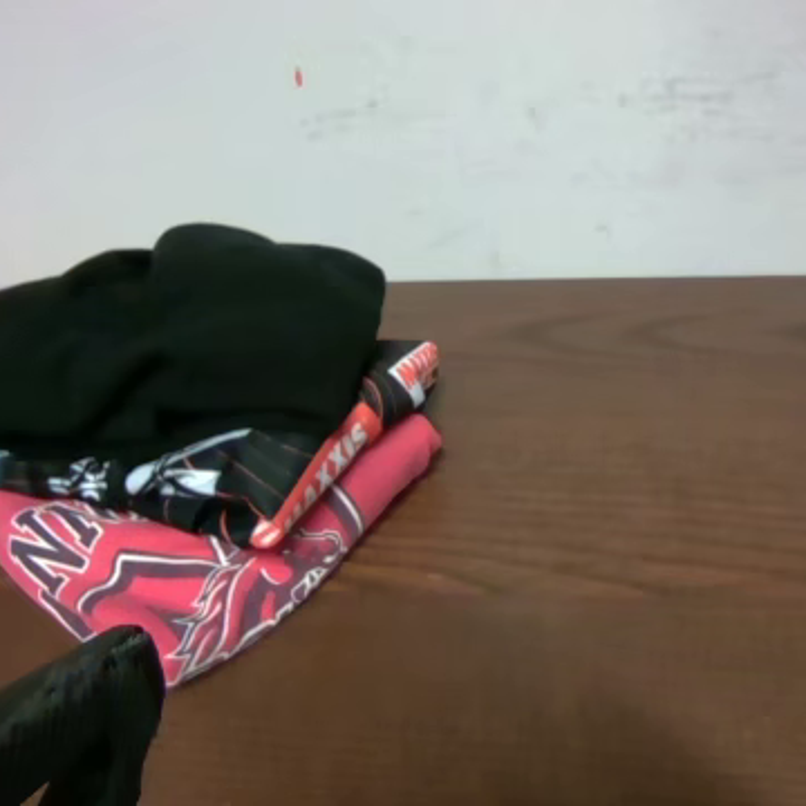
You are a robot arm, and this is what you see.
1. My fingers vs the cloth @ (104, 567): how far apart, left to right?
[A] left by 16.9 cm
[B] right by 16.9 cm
[A] left by 16.9 cm
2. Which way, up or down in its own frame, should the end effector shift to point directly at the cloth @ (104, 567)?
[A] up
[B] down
[B] down
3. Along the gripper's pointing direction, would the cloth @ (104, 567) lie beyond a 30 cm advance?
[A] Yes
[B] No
[B] No
